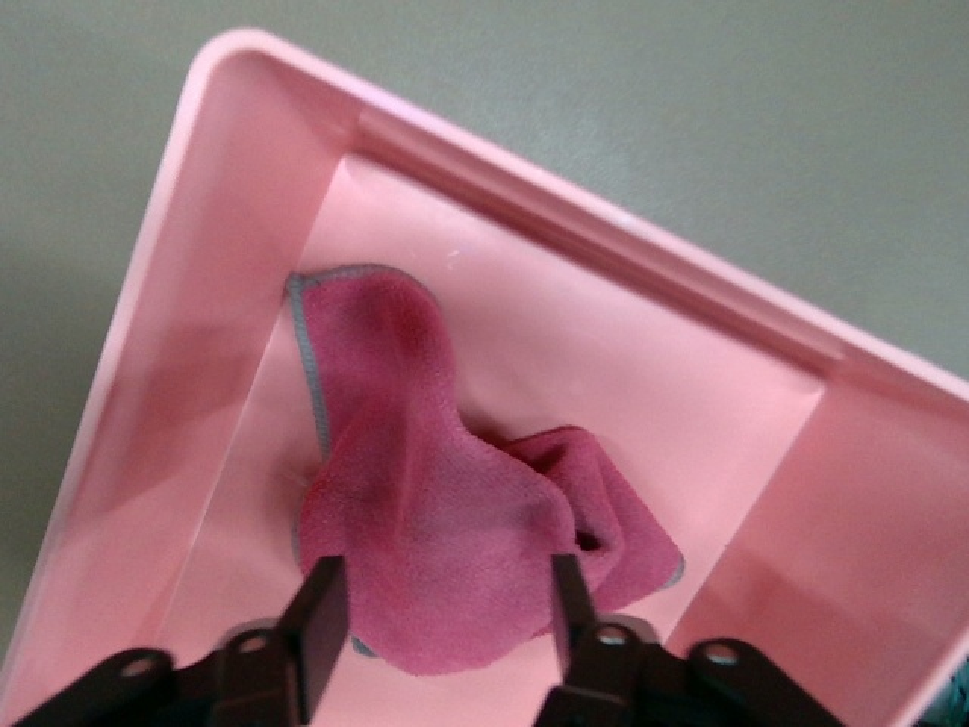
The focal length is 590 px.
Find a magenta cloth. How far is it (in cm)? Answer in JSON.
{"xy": [441, 517], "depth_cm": 21.2}
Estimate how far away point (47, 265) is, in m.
0.232
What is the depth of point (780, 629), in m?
0.226
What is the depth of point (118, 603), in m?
0.215
